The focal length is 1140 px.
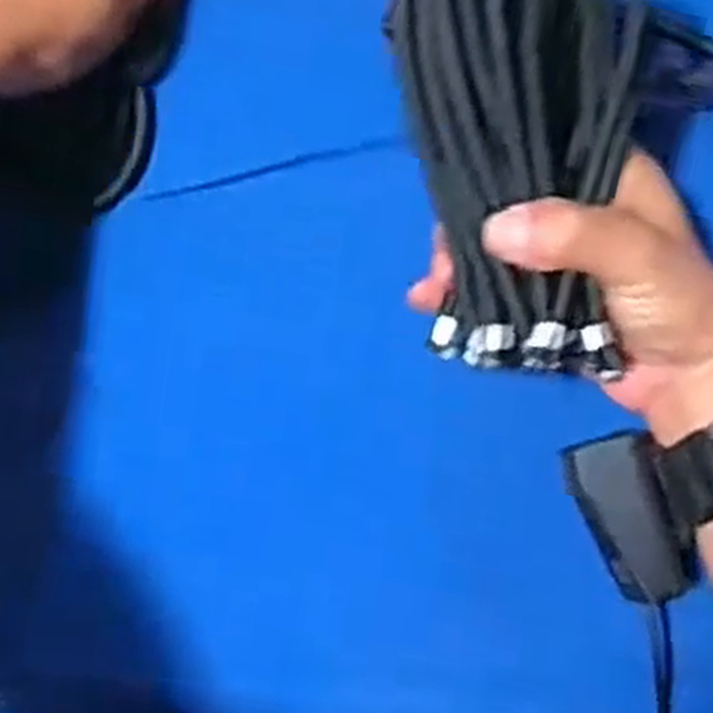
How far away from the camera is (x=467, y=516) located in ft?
1.741

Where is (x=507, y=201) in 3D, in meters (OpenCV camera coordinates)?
(0.057, -0.058, 0.428)

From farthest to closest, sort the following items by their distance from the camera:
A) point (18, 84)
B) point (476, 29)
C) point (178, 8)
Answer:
point (178, 8)
point (18, 84)
point (476, 29)

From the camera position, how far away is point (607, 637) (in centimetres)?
50.2

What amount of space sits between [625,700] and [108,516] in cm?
25.0

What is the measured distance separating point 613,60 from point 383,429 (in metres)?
0.201

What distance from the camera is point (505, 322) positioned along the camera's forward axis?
0.445 m

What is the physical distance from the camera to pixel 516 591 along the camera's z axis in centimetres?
52.1

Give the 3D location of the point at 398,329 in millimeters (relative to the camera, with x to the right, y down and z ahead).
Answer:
(20, -12, 540)

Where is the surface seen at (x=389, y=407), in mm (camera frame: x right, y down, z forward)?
(16, 24, 539)

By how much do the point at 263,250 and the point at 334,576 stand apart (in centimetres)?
15.7

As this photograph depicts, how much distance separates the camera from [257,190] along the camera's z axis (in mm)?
551

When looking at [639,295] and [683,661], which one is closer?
[639,295]

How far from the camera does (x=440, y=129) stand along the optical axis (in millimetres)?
420

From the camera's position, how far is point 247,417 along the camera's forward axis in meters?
0.538

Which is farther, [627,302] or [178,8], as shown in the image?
[178,8]

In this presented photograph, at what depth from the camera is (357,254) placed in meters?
0.545

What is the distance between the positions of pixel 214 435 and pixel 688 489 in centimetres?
22.0

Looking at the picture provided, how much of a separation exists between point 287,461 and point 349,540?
47 mm

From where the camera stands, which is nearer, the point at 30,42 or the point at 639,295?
the point at 639,295

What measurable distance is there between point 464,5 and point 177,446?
0.242 metres

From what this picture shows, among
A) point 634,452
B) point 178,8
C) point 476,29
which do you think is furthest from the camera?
point 178,8

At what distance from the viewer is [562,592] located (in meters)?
0.513
